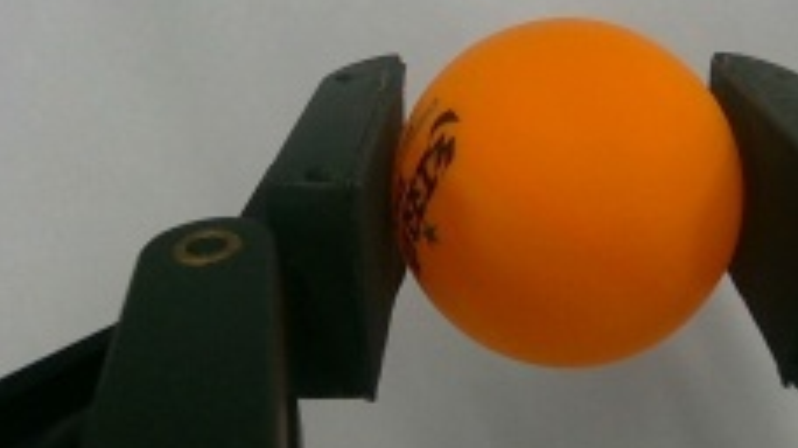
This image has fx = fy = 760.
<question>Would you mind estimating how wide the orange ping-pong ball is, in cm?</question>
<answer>4.1 cm</answer>
